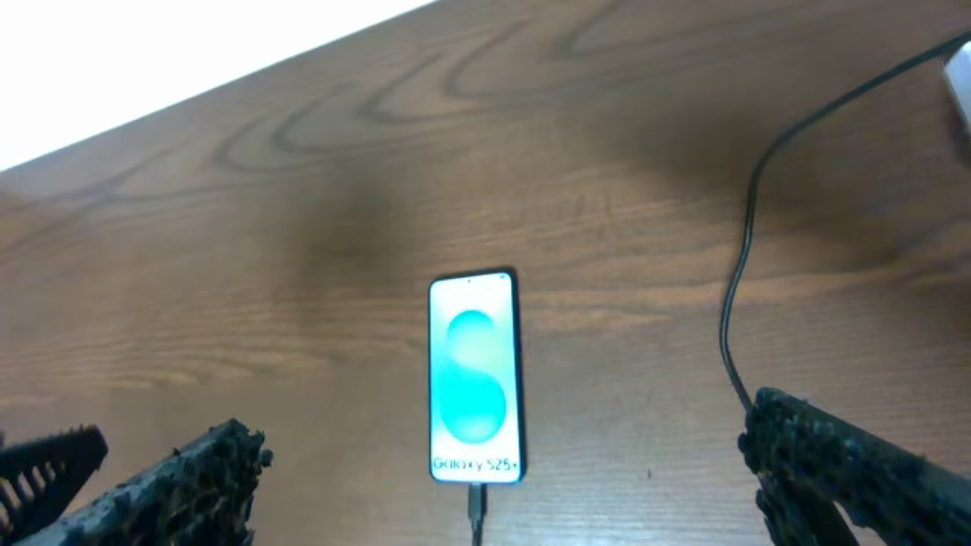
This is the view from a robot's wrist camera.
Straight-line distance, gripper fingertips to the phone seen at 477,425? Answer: ~28.8 cm
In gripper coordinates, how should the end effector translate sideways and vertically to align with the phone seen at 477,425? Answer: 0.4 cm left, 18.9 cm down
